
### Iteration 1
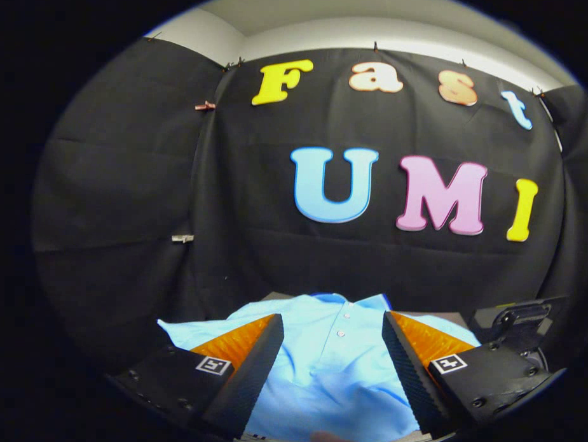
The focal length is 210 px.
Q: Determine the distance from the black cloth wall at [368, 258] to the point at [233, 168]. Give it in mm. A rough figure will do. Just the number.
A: 783

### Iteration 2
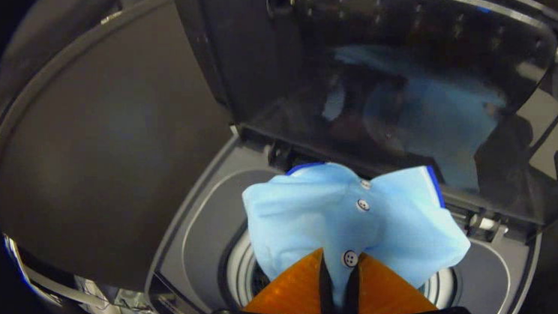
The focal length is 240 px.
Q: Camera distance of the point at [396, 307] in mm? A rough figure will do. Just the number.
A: 70

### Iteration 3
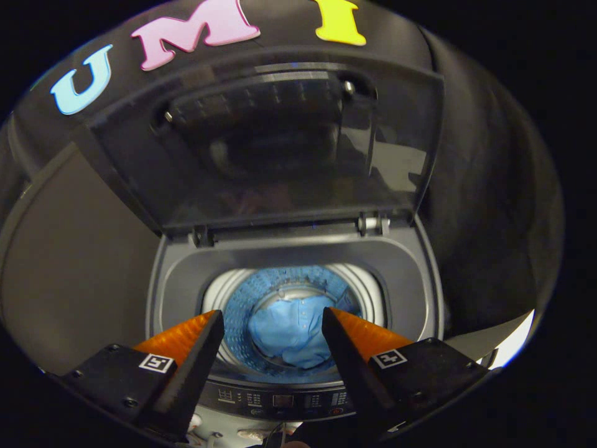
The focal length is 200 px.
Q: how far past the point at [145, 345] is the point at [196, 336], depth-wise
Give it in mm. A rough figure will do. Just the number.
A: 26
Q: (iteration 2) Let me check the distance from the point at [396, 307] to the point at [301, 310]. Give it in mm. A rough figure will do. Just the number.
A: 38
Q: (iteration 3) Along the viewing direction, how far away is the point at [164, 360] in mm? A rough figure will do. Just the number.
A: 54
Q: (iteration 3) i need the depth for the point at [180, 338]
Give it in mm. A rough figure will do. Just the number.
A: 83
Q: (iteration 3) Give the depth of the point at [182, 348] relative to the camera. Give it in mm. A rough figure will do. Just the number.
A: 73
